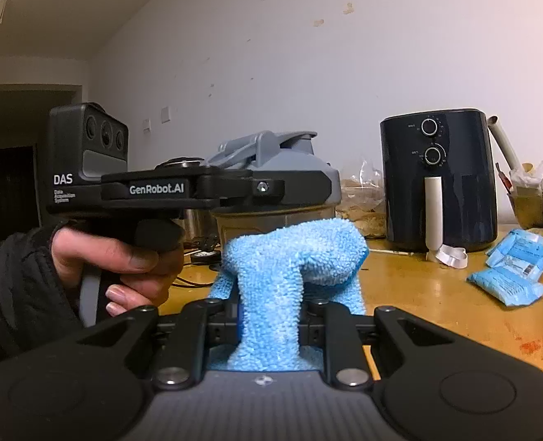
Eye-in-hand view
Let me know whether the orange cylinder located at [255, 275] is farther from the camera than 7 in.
I'd need a view that shows the orange cylinder, and this one doesn't.

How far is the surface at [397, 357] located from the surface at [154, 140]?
About 78.7 in, straight-line.

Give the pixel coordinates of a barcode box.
I can't spot any barcode box.

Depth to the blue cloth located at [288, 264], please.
About 4.0 in from the camera.

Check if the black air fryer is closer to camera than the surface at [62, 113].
No.

